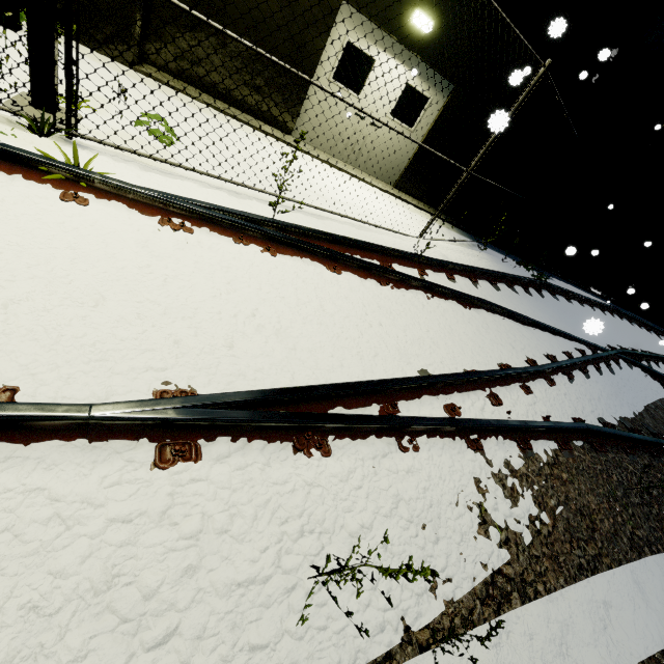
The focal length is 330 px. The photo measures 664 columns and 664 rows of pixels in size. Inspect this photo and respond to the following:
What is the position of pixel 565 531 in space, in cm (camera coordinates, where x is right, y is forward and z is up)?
(194, 275, -165)

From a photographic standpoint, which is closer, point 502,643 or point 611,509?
point 502,643

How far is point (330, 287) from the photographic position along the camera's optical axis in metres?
3.47

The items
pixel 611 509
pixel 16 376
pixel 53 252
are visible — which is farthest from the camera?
pixel 611 509

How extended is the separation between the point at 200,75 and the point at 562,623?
357 inches

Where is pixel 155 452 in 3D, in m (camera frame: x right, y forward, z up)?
(-0.84, 1.57, -0.57)

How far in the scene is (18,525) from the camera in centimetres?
121

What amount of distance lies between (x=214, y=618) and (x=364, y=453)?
1121 mm

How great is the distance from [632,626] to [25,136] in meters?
6.21

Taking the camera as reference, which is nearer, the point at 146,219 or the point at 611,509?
the point at 146,219

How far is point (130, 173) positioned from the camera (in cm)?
314

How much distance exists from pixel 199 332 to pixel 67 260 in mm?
931

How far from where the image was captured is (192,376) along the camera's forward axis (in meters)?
1.97

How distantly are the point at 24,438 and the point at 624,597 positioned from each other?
416cm

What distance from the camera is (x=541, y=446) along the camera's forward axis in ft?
10.8

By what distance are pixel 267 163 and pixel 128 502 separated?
5672 millimetres

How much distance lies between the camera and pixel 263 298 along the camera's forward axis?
2.80 meters

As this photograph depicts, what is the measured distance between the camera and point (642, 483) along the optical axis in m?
3.87

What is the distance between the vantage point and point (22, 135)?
2811mm

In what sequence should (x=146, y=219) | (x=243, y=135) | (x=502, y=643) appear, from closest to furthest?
(x=502, y=643), (x=146, y=219), (x=243, y=135)

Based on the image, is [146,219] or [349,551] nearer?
[349,551]

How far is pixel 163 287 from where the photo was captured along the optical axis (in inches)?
93.7

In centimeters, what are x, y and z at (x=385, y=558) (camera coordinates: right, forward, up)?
(30, 184, -126)
